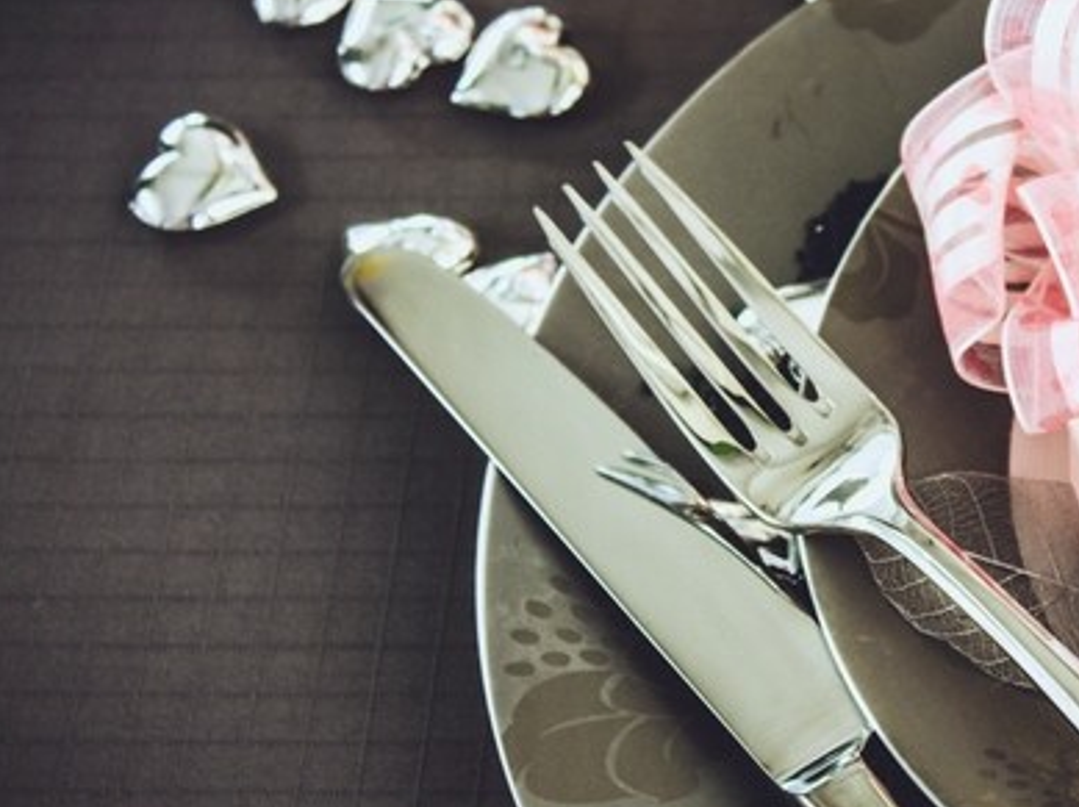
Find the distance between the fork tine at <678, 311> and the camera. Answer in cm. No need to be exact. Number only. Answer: 41
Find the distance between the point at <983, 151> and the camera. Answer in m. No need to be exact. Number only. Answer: 0.40
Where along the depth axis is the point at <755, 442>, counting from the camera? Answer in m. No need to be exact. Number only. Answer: 0.40
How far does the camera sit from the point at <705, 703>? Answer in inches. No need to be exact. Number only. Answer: 15
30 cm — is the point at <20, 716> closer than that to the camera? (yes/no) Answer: No
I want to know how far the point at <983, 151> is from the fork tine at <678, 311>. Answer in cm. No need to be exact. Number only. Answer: 5
